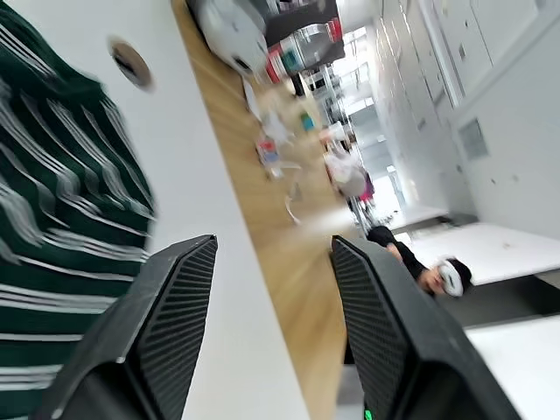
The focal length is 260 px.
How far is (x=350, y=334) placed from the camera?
84 mm

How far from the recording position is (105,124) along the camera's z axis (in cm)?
21.6

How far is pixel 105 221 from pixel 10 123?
0.08 meters

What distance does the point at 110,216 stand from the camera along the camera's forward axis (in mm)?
196

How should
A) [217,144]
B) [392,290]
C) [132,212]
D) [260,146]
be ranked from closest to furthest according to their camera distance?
[392,290] < [132,212] < [217,144] < [260,146]

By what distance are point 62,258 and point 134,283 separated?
13.2cm

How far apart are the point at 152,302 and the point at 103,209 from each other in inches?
6.59

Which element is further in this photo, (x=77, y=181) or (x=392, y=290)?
(x=77, y=181)

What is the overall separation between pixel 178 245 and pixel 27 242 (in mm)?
121

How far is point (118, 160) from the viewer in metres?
0.22

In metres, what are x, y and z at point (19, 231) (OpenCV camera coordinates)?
(-0.140, 0.003, 0.142)

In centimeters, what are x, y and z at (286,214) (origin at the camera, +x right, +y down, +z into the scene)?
(1.7, -2.2, 56.0)

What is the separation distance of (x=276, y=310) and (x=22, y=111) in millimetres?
341

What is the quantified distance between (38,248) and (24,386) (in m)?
0.07

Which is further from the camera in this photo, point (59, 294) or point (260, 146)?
point (260, 146)

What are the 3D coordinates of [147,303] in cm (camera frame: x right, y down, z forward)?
(-3.0, 1.8, 6.0)

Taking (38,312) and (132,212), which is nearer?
(38,312)

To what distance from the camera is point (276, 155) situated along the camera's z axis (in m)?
0.53

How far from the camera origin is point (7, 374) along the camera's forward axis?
0.397ft

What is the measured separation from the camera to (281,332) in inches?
15.03

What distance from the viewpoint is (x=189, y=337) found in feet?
0.25

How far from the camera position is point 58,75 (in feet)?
0.61

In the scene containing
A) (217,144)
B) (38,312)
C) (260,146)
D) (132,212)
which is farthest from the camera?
(260,146)
